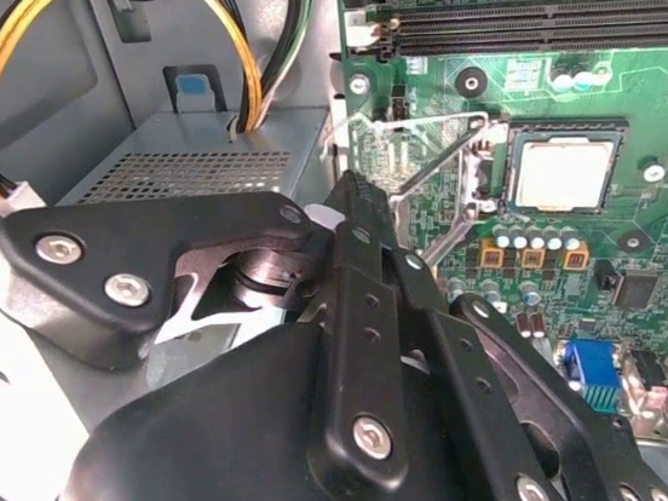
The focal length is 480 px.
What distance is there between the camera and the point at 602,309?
9.63 inches

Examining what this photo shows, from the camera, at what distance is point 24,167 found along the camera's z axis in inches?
6.72

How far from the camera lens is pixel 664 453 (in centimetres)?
23.5

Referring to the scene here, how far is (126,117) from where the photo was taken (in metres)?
0.229

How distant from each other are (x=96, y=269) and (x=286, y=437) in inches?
1.51

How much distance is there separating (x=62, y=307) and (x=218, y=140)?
0.455 feet

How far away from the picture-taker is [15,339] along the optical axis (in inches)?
2.82

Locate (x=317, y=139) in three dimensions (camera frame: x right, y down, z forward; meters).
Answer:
(-0.007, -0.044, 0.189)

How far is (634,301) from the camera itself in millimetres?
235

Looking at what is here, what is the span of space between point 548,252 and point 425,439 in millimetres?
173

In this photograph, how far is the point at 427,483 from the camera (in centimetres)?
7.2

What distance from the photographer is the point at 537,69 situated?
0.176 meters

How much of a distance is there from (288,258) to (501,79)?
12.1cm

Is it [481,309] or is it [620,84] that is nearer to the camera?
[481,309]

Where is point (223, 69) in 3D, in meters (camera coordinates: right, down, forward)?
(-0.049, -0.080, 0.207)

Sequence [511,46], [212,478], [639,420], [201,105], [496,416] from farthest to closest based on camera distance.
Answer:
[639,420] > [201,105] > [511,46] > [496,416] > [212,478]

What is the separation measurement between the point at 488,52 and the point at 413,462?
0.148m

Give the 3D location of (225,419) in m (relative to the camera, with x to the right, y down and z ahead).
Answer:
(-0.015, 0.023, 0.067)

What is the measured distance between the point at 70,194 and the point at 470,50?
0.506 feet

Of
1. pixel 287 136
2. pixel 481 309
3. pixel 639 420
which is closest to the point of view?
pixel 481 309

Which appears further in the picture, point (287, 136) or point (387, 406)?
point (287, 136)

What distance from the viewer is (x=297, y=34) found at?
0.572 ft

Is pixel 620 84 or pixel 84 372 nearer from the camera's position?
pixel 84 372
